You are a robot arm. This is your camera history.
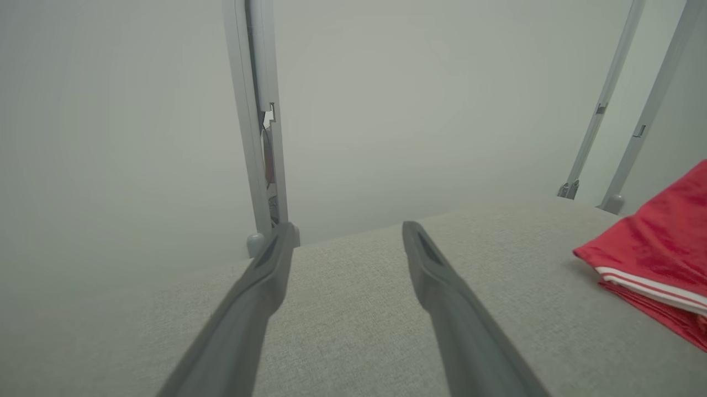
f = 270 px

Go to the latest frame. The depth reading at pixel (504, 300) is 25 centimeters.
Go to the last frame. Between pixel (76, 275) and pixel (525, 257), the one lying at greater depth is pixel (76, 275).
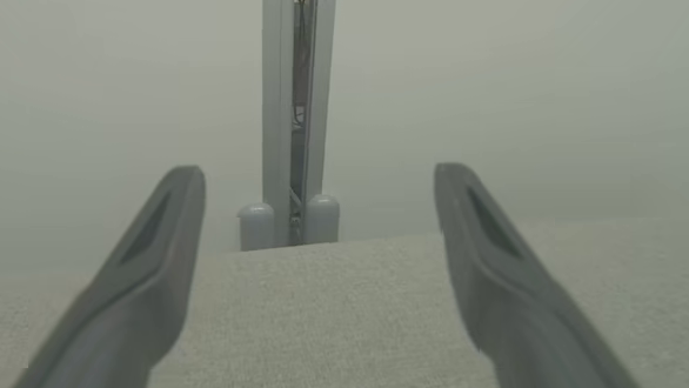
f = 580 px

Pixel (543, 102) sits 67 centimeters from the camera.
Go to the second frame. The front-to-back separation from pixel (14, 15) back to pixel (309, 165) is 16 centimeters.
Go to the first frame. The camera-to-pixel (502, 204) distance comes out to 49 centimeters.
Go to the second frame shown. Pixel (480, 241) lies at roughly 9 centimeters from the camera.
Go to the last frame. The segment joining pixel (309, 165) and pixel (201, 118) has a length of 14 centimeters.
